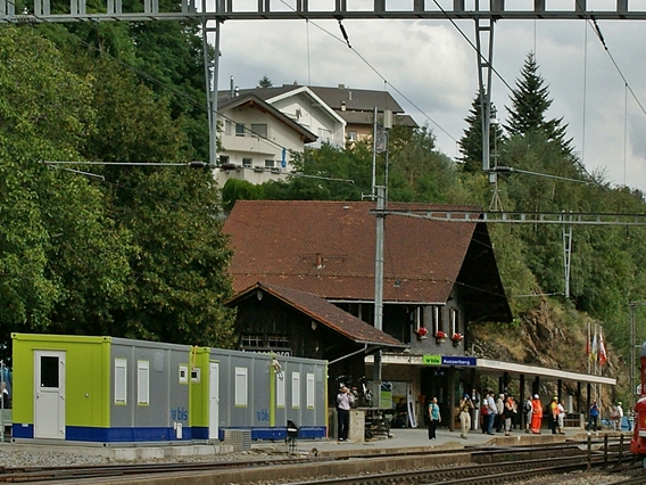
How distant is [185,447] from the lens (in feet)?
111

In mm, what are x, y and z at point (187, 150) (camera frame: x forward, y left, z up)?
(53966, 5093, 3437)

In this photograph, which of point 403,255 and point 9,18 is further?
point 403,255

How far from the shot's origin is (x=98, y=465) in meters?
26.9

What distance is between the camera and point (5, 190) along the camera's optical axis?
115 feet

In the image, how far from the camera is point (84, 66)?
4837 cm

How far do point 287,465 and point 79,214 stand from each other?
12793mm

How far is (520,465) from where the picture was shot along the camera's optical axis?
111 ft

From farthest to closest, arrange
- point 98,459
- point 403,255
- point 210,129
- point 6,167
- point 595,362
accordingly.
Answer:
point 595,362
point 403,255
point 6,167
point 98,459
point 210,129

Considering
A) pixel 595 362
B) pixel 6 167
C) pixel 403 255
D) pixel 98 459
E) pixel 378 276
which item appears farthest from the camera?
pixel 595 362

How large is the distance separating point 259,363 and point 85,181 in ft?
22.6

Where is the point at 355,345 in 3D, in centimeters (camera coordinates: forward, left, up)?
(4708, -106, -335)

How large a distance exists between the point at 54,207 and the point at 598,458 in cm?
1601

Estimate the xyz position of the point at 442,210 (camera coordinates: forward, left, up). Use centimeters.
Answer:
(4610, -386, 104)

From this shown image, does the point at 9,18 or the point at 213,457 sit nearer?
the point at 9,18

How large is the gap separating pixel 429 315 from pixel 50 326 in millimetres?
20252

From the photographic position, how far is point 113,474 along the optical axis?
24272mm

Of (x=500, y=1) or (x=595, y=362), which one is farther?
(x=595, y=362)

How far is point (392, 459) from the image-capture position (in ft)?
103

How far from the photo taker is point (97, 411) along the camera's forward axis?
3055cm

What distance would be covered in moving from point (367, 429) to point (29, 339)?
601 inches

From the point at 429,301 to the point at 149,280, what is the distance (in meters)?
14.4

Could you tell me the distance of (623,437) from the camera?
1935 inches
